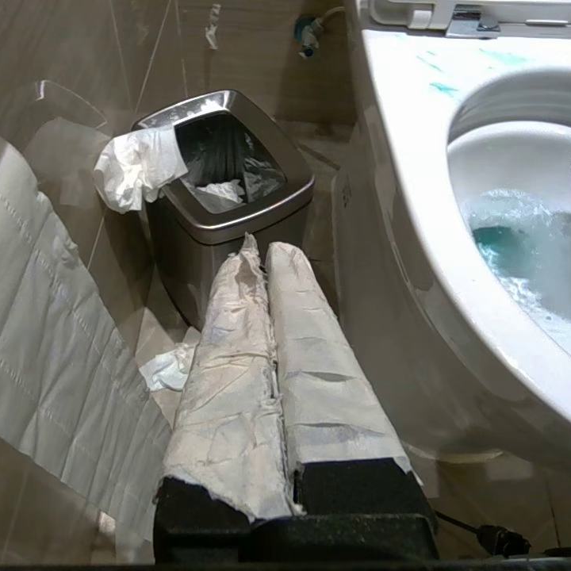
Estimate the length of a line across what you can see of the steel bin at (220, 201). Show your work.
Real size ≈ 22.4 cm
Edges: (149, 232), (307, 164)
Size in pixels = √((307 - 149)² + (232 - 164)²) = 172 px
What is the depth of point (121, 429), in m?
0.384
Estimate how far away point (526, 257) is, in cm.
64.1
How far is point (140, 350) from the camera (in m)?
0.839
